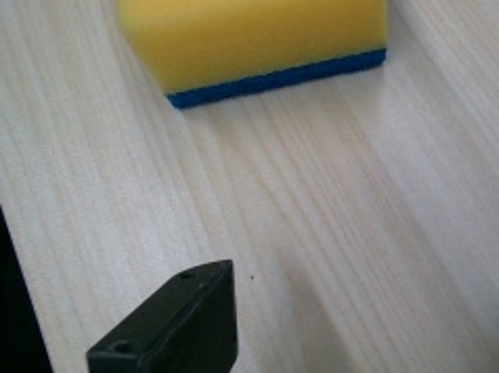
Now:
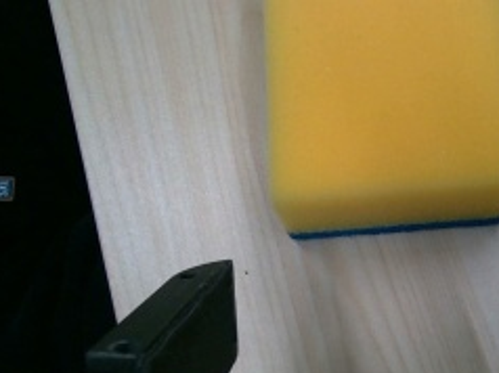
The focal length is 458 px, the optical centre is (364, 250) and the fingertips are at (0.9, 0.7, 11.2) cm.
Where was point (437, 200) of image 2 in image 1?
[295, 21]
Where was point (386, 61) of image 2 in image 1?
out of view
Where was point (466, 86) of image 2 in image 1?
out of view
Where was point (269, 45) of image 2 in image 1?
out of view
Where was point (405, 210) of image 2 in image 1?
[269, 41]
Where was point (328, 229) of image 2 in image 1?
[203, 85]
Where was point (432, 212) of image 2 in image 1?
[300, 45]
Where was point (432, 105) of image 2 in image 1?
out of view
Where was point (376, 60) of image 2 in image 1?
out of view
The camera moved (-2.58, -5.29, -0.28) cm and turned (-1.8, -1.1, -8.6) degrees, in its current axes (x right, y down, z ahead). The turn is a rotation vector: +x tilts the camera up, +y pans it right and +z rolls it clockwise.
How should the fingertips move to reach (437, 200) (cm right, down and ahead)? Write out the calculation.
In image 1: (295, 21)
Lens distortion: small
Corrected for the turn = (295, 21) rotated by (1.8, 1.1, 8.6) degrees = (339, -4)
Shift in y = -4 - 200 = -204 px
Pixels from centre = -4 - 250 = -254 px
Depth = (focal length × move down - pixels from centre × move ahead) / shift = (458 × (-5.29) - (-254) × (-0.28)) / (-204) = (-2422.82 - 71.12) / (-204) = -2493.94 / (-204) = 12.2 cm
Right of the camera = (x - centre x) × depth / focal length = (437 - 364) × 12.2 / 458 = 1.9 cm
Down from the camera = (y - centre y) × depth / focal length = (200 - 250) × 12.2 / 458 = -1.3 cm
From the fingertips = (right, down, depth) - fingertips = (1.9, -1.3, 12.2) - (0.9, 0.7, 11.2) = (1.0, -2.0, 1.0) cm
Between the fingers? no
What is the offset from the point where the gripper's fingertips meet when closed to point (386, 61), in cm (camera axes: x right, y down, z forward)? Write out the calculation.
In image 1: out of view, so can't triangulate
Depth ≈ 12.2 cm
Right of the camera = (x - centre x) × depth / focal length = (386 - 364) × 12.2 / 458 = 0.6 cm
Down from the camera = (y - centre y) × depth / focal length = (61 - 250) × 12.2 / 458 = -5.0 cm
From the fingertips = (right, down, depth) - fingertips = (0.6, -5.0, 12.2) - (0.9, 0.7, 11.2) = (-0.3, -5.7, 1.0) cm
Between the fingers? no
